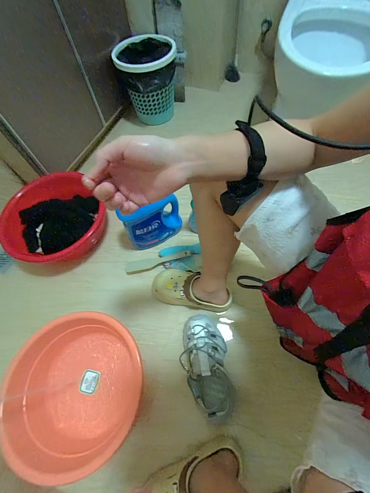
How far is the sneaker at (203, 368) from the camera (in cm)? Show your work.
Edges: (198, 314), (215, 421)
Physical size parallel to the image plane: about 29.2 cm
Size in pixels = sqrt((215 - 198)^2 + (421 - 314)^2) = 108 px
Focal length: about 220 px
Depth = focal length * physical size / size in pixels = 220 * 29.2 / 108 = 59.5 cm
